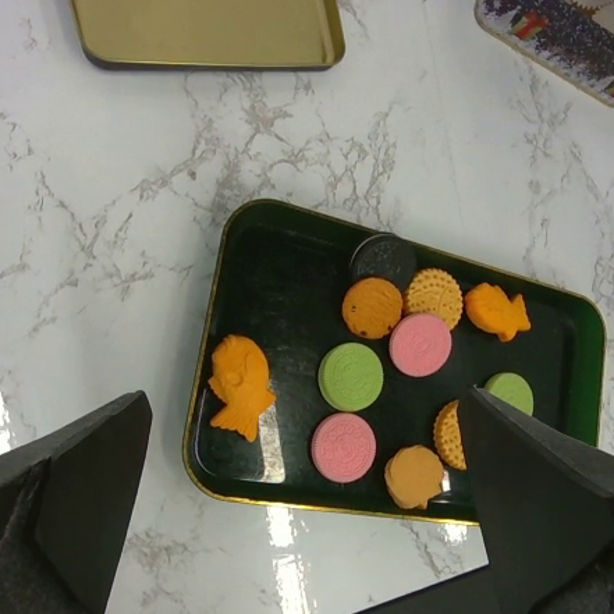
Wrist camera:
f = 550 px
gap fingertips the open tin @ (557, 57) = 44 centimetres.
